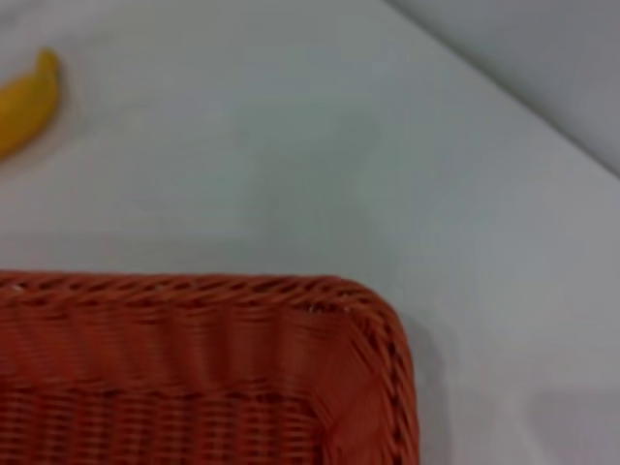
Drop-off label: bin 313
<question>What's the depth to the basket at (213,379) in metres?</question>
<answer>Around 0.328 meters.</answer>
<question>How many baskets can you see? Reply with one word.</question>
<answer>One</answer>
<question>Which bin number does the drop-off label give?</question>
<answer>The label gives bin 313.</answer>
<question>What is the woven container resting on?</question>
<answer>It is resting on a pale, whitish surface.</answer>
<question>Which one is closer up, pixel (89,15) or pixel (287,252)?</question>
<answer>Pixel (287,252), it seems.</answer>
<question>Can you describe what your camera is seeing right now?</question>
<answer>A red woven basket, partly cut off by the frame, sits on a pale, whitish surface. A curved yellow object that looks like a banana is partly visible at the left edge. The picture is rather blurry, and a dark diagonal line crosses the upper right.</answer>
